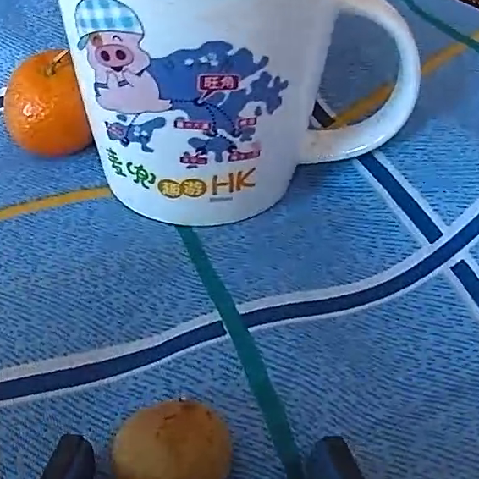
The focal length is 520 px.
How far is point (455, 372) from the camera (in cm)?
13.5
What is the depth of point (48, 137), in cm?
19.7
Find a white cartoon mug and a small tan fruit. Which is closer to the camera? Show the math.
White cartoon mug: at (210, 71), depth ≈ 13.0 cm
Small tan fruit: at (172, 456), depth ≈ 10.6 cm
Comparison: 10.6 < 13.0
Closer: small tan fruit
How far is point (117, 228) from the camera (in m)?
0.182
